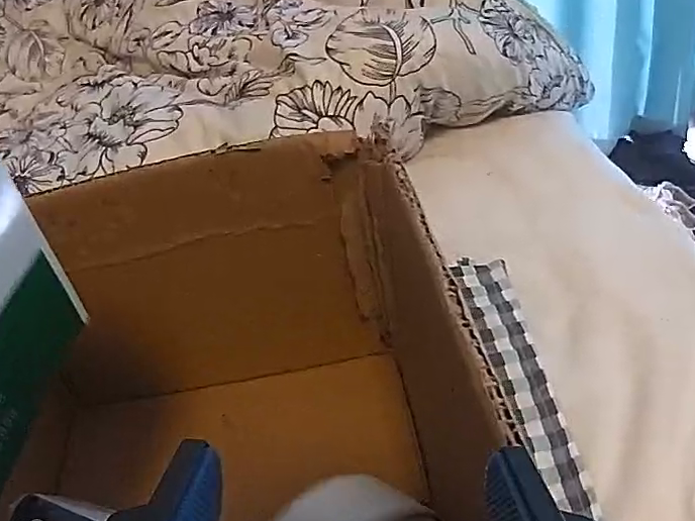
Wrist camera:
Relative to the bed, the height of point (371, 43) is 0.107 m.
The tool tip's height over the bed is 0.156 m.
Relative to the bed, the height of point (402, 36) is 0.109 m.
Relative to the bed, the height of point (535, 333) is 0.000 m.
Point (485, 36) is 0.096 m above the bed.
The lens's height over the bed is 0.269 m.
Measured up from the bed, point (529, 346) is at 0.000 m.
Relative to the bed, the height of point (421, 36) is 0.108 m.
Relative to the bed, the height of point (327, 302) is 0.045 m.
